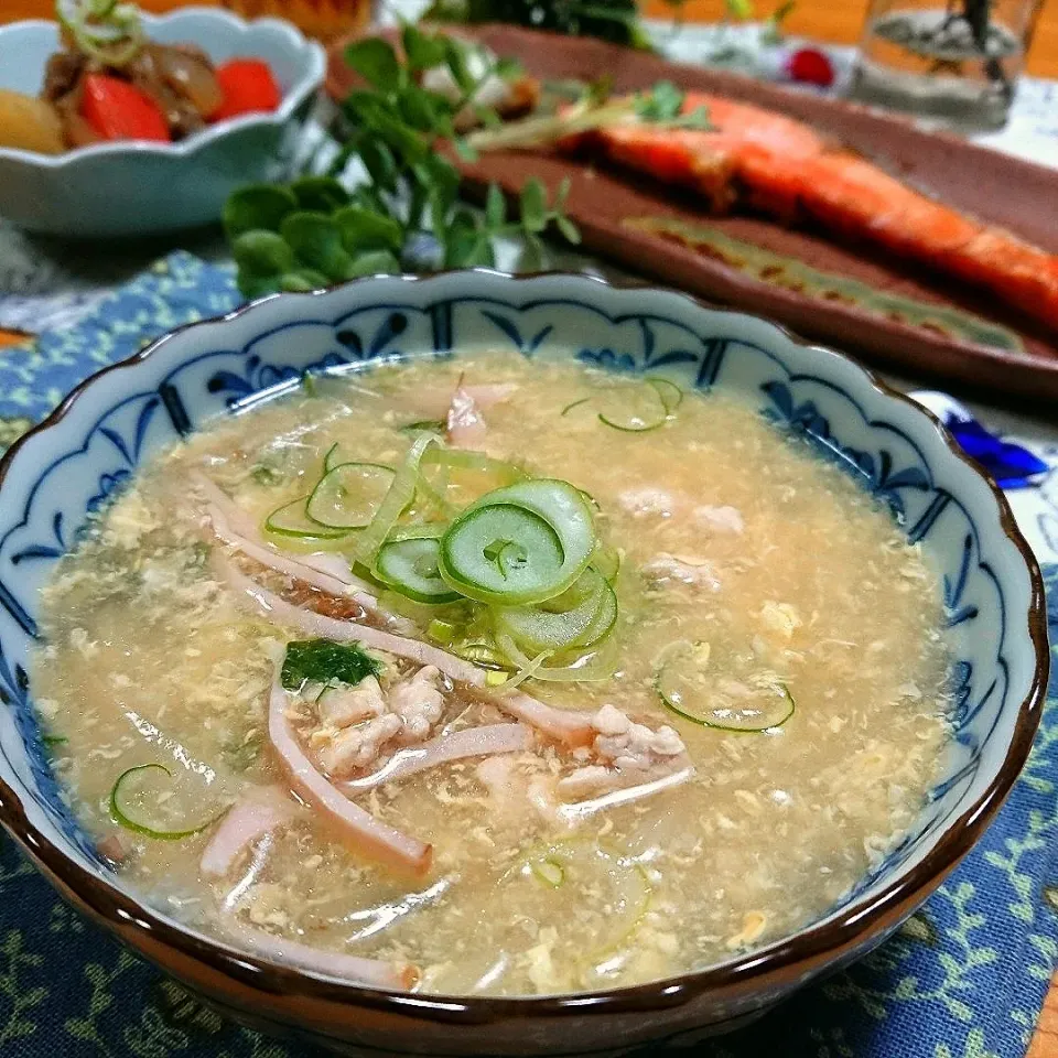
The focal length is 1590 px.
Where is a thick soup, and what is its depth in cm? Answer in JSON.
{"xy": [495, 679], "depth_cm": 22.1}
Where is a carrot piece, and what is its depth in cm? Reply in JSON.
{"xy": [121, 110], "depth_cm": 36.1}
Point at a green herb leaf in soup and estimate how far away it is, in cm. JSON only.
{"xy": [326, 664], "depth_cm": 22.2}
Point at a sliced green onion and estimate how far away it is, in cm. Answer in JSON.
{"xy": [519, 543], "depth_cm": 22.9}
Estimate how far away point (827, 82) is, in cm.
49.5
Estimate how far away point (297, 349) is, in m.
0.28
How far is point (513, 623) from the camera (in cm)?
22.4
